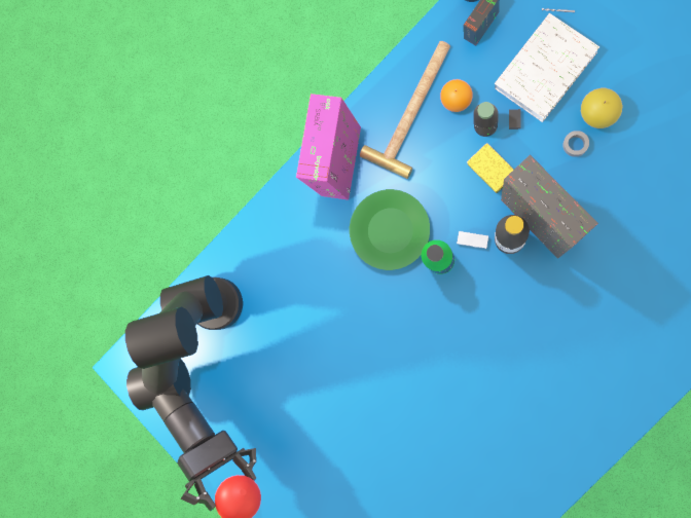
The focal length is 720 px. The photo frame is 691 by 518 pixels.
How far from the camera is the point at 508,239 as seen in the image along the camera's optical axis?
1272 millimetres

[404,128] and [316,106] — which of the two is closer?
[316,106]

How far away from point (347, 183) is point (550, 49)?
1.582 feet

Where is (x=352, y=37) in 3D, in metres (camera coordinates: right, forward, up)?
(0.023, 2.422, 0.745)

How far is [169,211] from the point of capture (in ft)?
8.195

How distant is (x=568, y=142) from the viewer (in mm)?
1407

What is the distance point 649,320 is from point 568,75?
0.502 meters

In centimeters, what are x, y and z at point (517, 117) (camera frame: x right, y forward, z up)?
(34.5, 143.4, 28.3)

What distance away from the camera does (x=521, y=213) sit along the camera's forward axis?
1345 mm

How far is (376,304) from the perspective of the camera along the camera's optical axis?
58.01 inches

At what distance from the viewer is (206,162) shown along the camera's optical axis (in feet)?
8.156

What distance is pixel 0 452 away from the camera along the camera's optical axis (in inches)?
100.25

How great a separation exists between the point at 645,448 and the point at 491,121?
1.297m

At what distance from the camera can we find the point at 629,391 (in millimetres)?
1367

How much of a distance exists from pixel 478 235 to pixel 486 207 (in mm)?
64

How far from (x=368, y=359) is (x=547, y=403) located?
0.363m

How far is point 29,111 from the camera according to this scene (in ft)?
8.633

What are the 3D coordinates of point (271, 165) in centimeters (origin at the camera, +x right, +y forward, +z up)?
(-24.8, 244.0, 31.5)

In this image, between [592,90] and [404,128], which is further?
[404,128]

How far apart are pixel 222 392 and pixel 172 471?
1.048 m
